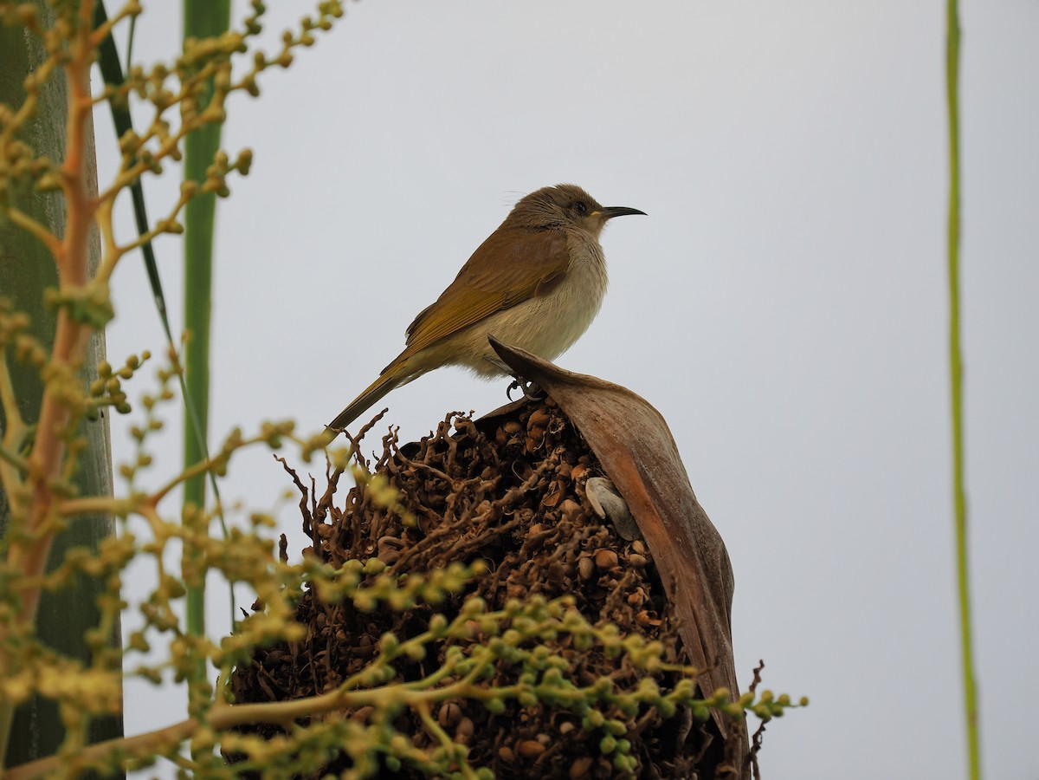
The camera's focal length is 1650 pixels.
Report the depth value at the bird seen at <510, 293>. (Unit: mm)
560 mm
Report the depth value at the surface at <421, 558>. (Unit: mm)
365 mm
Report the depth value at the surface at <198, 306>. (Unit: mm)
373 mm
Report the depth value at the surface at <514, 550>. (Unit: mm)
380 mm
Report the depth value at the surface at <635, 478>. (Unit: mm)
379 mm
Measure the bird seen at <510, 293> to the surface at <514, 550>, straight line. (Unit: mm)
193 mm
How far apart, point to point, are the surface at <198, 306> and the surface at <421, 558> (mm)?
76 mm
